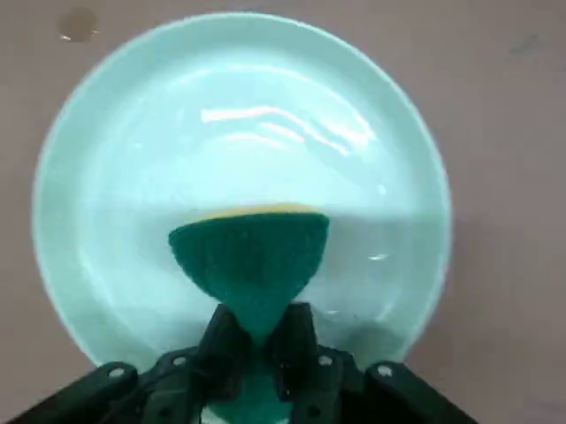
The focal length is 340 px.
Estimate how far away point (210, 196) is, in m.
0.165
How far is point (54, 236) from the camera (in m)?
0.160
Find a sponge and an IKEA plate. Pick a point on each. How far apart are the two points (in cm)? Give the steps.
Sponge: at (250, 253), depth ≈ 13.0 cm
IKEA plate: at (80, 176), depth ≈ 16.2 cm
Offset in the image plane ≈ 9.1 cm
Depth offset = 16.2 - 13.0 = 3.2 cm
Total distance = √(offset in the image plane² + depth offset²) = √(9.1² + 3.2²) = 9.6 cm
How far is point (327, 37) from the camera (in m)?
0.140
